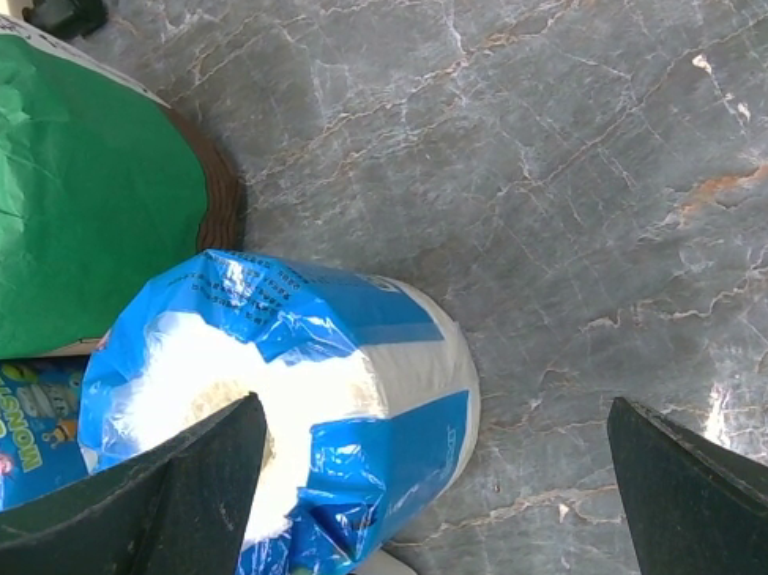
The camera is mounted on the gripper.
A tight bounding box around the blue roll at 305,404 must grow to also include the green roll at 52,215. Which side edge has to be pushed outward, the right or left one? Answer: left
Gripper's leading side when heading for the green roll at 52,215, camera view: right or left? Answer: left
